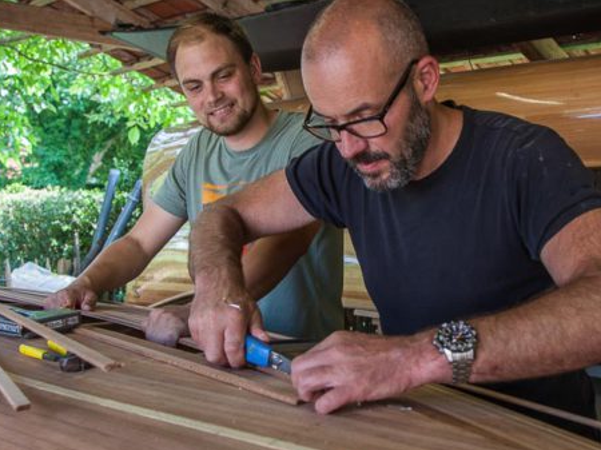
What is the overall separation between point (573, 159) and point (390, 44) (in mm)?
532

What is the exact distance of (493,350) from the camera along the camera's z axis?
137 cm

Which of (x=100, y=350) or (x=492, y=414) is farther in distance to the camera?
(x=100, y=350)

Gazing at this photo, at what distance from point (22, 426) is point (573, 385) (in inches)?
54.4

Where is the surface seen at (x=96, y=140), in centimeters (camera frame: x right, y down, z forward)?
(-648, -269, 2308)

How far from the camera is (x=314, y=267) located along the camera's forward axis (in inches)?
111

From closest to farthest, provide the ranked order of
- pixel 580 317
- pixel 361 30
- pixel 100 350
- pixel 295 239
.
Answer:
pixel 580 317 → pixel 361 30 → pixel 100 350 → pixel 295 239

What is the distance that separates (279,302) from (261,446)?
152 centimetres

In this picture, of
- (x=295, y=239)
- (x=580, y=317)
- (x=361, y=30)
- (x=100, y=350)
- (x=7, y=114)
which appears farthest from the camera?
(x=7, y=114)

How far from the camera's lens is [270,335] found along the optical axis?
7.45 ft

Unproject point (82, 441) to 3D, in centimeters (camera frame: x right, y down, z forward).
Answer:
(-43, 43, 143)

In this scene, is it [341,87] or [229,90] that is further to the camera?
[229,90]

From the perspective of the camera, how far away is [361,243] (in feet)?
7.13

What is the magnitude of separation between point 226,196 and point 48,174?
22.2m

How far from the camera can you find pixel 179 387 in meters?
1.73

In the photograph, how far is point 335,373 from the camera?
4.72 ft

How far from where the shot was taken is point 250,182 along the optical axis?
2761 mm

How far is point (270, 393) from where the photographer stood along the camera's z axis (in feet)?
5.19

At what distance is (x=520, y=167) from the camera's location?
5.67ft

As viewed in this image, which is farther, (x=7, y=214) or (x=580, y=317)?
(x=7, y=214)

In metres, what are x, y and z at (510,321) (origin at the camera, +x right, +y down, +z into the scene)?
(0.42, 0.19, 1.40)

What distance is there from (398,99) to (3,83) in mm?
10642

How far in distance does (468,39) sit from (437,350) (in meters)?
2.97
